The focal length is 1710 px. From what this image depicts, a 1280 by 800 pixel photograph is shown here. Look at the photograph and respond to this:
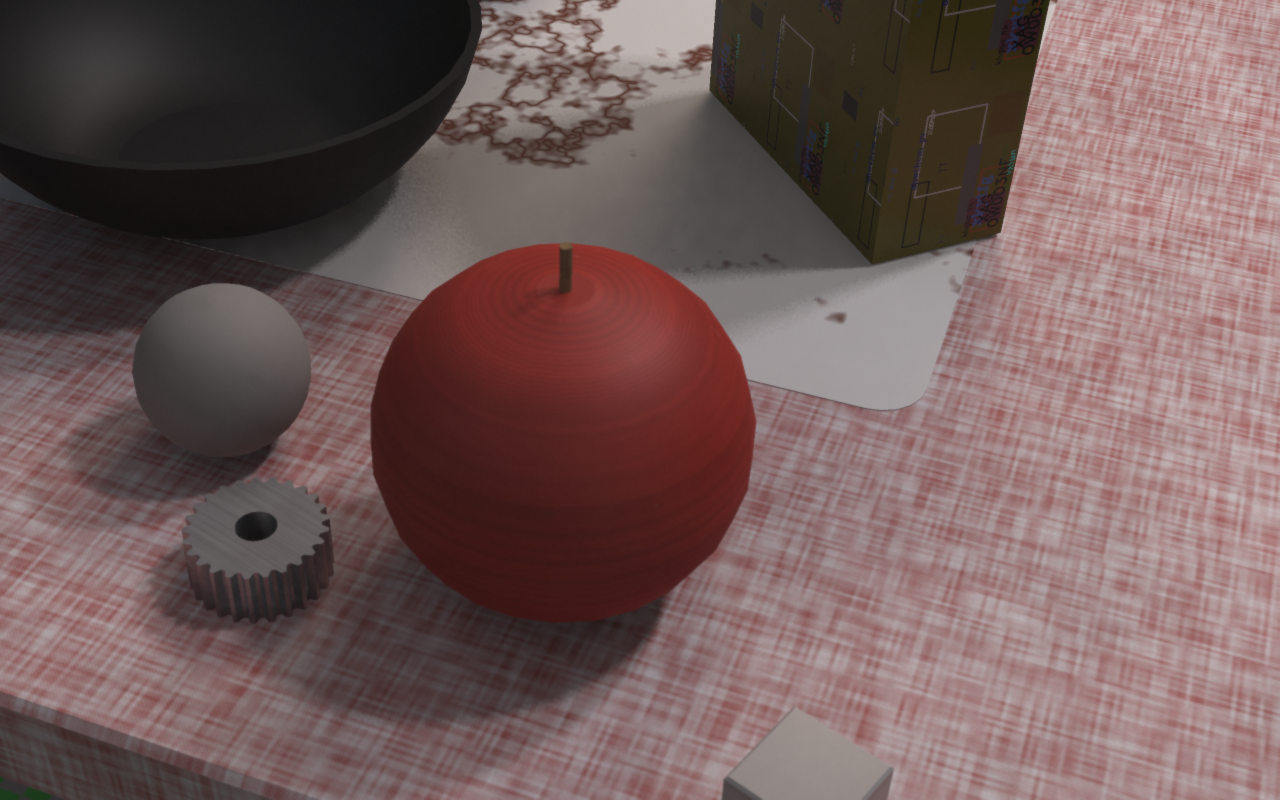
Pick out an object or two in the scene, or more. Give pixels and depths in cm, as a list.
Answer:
- bowl (222,105): 51.1 cm

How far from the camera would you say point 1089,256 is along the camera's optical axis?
0.476 m

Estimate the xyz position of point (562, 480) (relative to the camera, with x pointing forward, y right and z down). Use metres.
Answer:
(0.317, -0.014, 0.015)

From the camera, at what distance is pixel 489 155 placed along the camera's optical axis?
504 mm

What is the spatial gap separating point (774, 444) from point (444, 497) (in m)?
0.111

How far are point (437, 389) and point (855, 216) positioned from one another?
18.1cm

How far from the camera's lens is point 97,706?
0.342 meters

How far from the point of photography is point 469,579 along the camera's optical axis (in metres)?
0.334

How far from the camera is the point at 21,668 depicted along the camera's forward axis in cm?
34.9

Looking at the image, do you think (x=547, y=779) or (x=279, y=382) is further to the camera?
(x=279, y=382)

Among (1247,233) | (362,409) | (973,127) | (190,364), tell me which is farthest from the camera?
(1247,233)

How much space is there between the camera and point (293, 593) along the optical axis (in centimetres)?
36.1

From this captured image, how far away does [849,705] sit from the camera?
0.350m

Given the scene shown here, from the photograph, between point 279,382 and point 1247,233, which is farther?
point 1247,233

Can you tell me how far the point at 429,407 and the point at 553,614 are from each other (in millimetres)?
49

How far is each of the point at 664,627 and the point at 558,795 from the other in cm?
4.9

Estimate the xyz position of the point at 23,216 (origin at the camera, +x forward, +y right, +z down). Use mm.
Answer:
(471, -170, -51)

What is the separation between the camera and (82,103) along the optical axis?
498 mm
